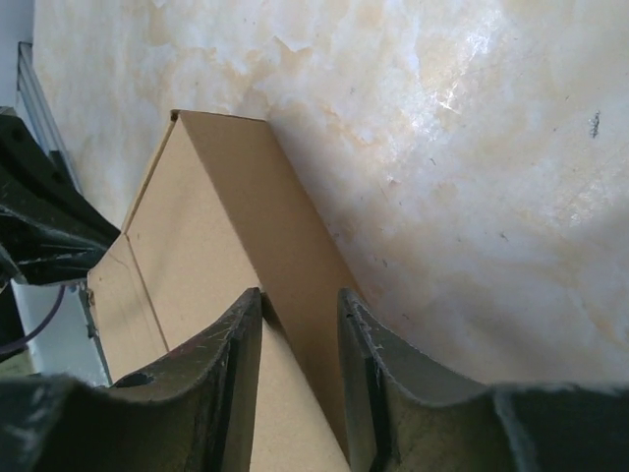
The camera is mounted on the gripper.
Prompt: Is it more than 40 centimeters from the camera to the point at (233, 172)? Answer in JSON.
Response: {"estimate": false}

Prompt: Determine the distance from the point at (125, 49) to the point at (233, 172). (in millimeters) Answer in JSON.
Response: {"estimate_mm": 230}

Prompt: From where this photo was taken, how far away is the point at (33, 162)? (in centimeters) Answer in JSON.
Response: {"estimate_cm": 25.3}

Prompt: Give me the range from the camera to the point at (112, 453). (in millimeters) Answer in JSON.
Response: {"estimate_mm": 40}

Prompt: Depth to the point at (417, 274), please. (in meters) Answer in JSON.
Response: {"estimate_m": 0.161}

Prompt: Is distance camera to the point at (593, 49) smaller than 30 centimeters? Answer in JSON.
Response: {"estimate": true}

